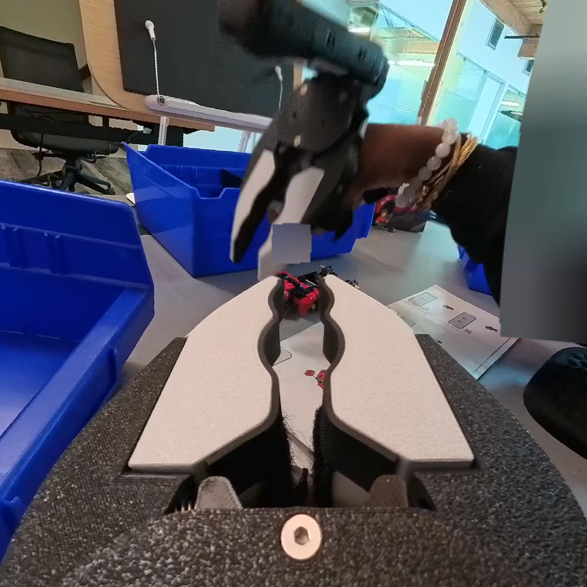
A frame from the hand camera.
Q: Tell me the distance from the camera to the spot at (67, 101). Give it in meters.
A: 1.362 metres
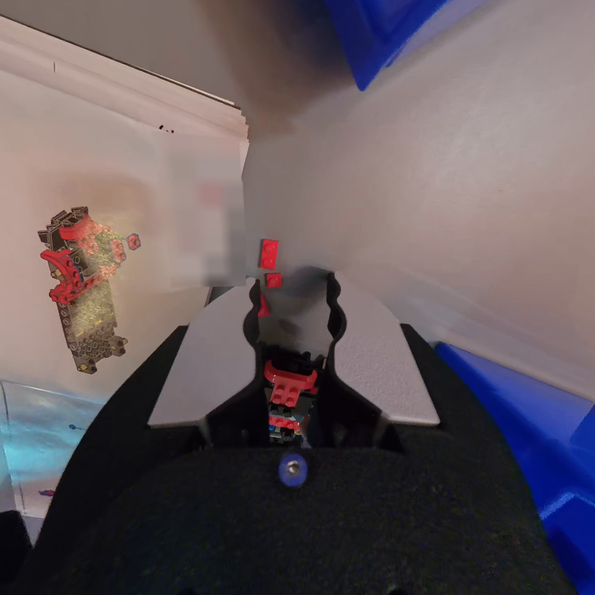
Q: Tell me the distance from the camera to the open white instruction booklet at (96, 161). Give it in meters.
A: 0.118 metres
